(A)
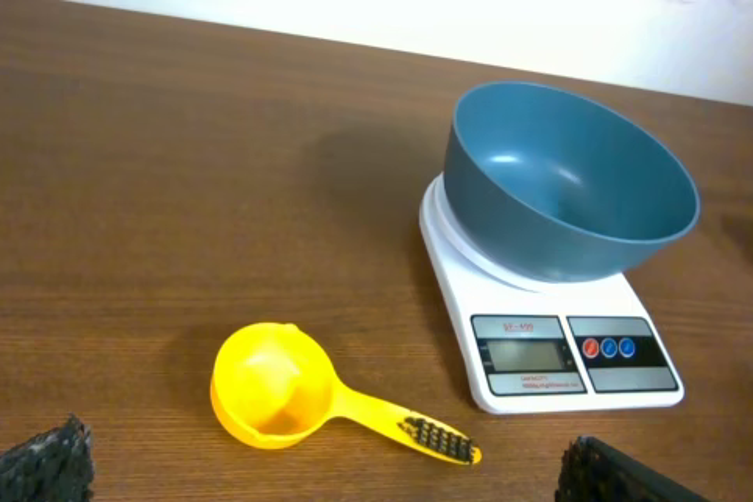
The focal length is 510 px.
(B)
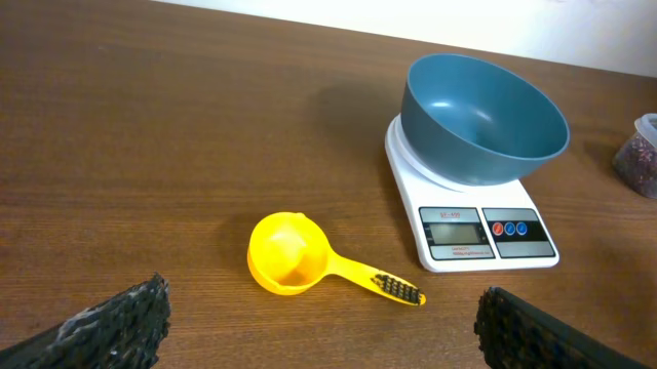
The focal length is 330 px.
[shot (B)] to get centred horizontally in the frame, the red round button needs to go left.
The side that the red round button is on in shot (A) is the right.
